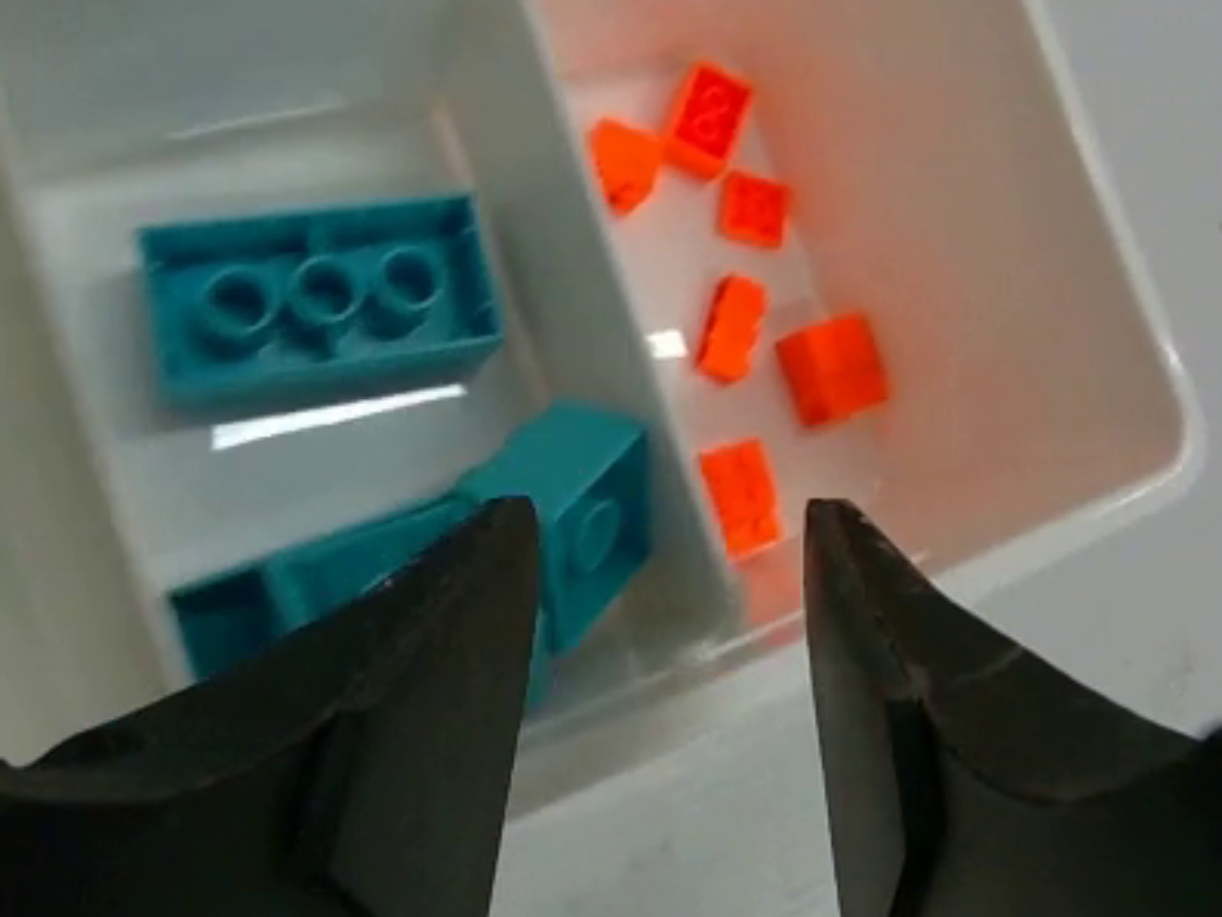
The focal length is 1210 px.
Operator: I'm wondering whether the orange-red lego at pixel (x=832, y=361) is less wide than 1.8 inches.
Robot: Yes.
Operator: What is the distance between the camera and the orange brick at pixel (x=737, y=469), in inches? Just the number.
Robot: 10.7
